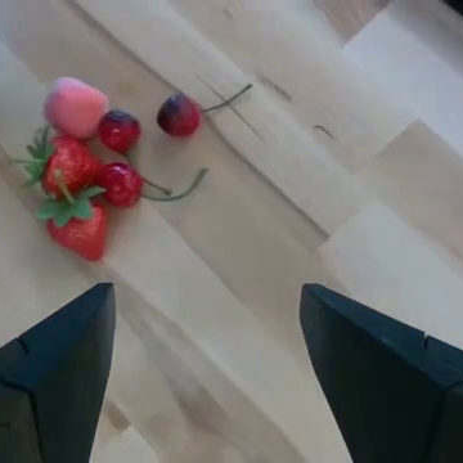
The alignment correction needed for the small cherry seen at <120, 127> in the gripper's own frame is 4.2 cm to the left and 2.8 cm up.
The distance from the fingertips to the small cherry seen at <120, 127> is 14.1 cm.
